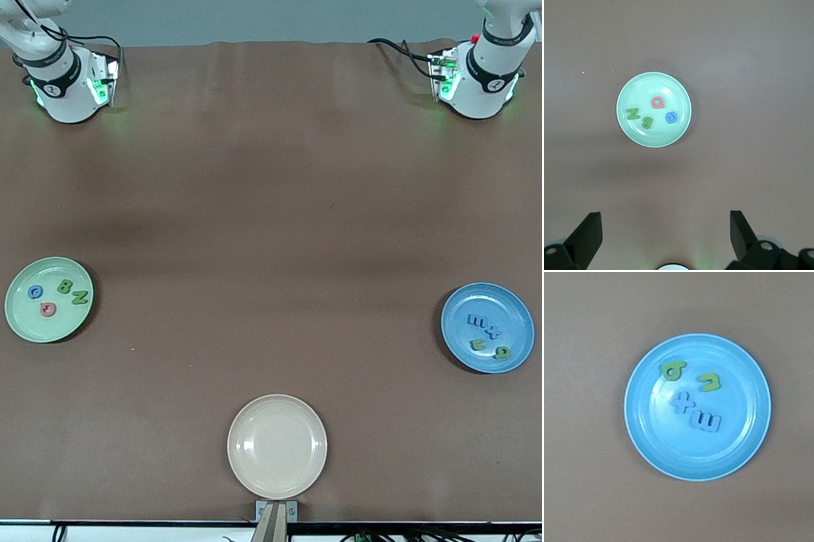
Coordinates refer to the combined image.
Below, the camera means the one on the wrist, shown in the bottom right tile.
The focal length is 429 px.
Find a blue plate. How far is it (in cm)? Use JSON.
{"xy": [662, 440], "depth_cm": 60.5}
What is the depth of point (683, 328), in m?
0.587
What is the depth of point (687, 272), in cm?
57.4
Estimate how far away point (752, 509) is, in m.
0.627
